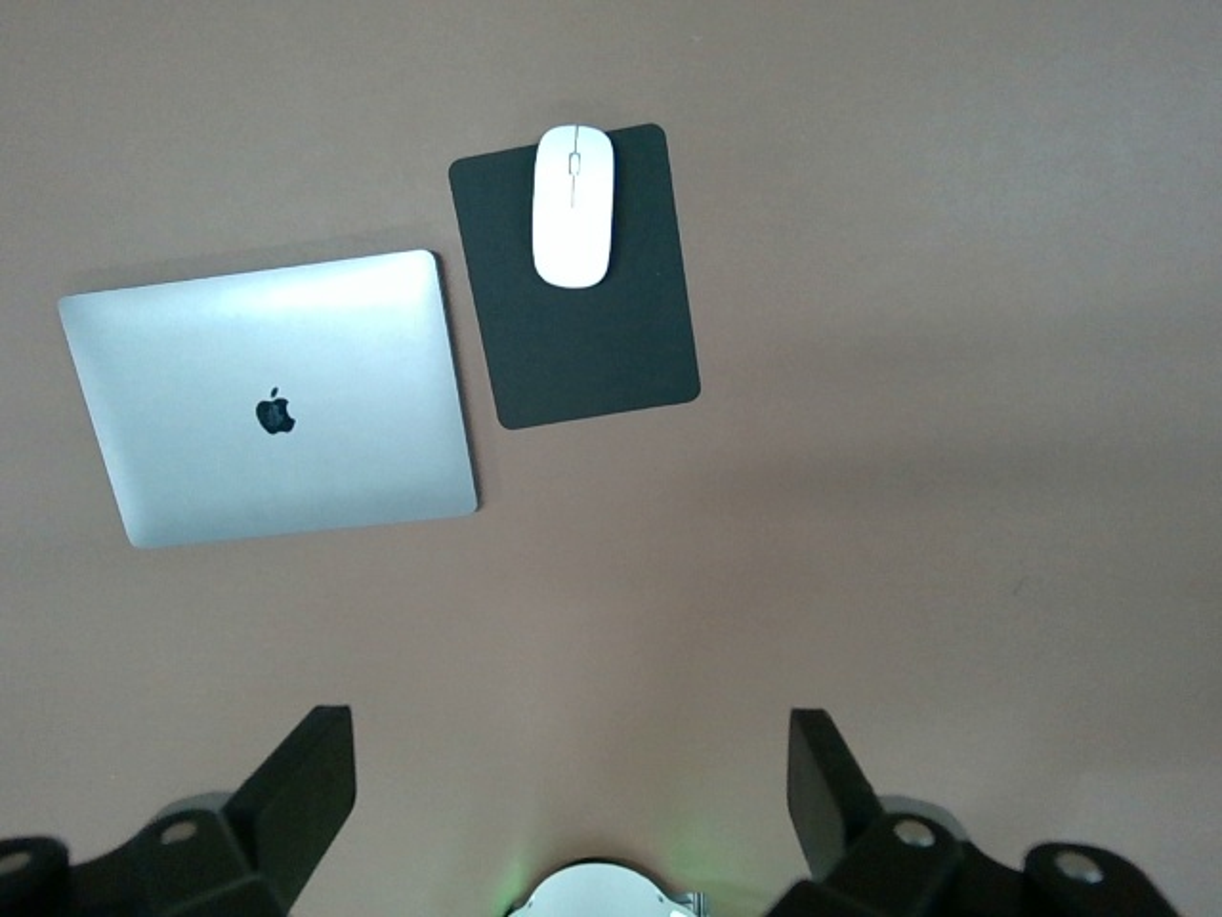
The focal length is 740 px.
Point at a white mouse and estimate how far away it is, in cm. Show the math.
Position in the image: (575, 161)
Endpoints: (573, 125), (573, 287)
Apparent size = 287 − 125 = 162 px
True size ≈ 11.4 cm
Distance = focal length × true size ÷ apparent size = 740 × 11.4 ÷ 162 = 52.1 cm
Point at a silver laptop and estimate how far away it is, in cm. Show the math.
Position in the image: (264, 402)
Endpoints: (94, 427), (454, 380)
Apparent size = √((454 − 94)² + (427 − 380)²) = 363 px
True size ≈ 30.4 cm
Distance = focal length × true size ÷ apparent size = 740 × 30.4 ÷ 363 = 62.0 cm
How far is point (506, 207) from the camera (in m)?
0.56
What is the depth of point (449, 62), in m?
0.54
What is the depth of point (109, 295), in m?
0.58
